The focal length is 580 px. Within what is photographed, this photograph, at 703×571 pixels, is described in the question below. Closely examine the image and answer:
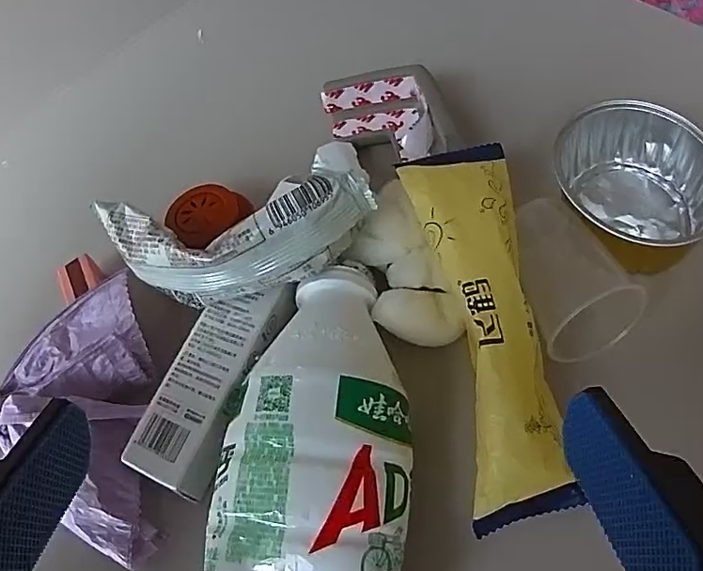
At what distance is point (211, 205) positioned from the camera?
0.252 meters

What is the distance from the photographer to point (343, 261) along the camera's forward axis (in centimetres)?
23.5

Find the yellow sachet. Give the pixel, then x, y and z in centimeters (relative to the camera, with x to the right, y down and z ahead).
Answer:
(500, 321), at (5.0, 1.3, 19.0)

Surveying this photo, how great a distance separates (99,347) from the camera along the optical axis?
22.4 centimetres

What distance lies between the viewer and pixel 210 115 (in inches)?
13.25

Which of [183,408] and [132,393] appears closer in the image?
[183,408]

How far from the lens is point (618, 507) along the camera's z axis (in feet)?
0.276

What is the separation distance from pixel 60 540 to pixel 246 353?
120 mm

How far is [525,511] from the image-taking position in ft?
0.594

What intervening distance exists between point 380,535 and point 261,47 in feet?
1.047

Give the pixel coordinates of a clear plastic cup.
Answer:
(585,293)

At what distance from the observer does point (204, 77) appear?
1.180 ft

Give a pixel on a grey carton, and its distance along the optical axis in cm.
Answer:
[204,387], 20.9 cm

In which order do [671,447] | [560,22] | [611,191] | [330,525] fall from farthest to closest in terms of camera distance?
1. [560,22]
2. [611,191]
3. [671,447]
4. [330,525]

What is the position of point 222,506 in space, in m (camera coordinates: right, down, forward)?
(-0.041, 0.073, 0.176)

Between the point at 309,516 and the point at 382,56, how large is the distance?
27.4cm

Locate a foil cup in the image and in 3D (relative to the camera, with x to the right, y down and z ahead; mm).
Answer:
[641,180], at (142, -49, 254)

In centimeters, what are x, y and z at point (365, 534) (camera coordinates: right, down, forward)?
(0.5, 7.7, 16.7)

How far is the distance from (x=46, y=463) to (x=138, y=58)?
0.382 m

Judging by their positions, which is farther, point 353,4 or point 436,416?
point 353,4

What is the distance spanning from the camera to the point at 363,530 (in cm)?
16.8
